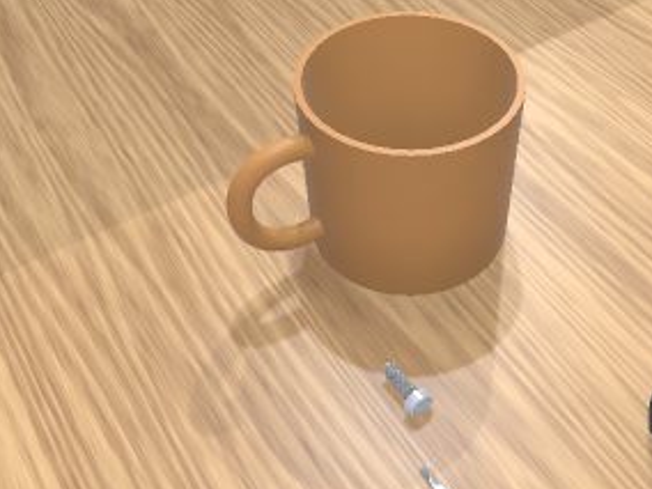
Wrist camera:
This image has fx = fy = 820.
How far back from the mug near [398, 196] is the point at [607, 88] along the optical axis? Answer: 128 mm
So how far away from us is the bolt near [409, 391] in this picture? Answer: 307 mm
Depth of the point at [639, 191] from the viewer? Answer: 379 mm
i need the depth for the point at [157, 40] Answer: 484 mm
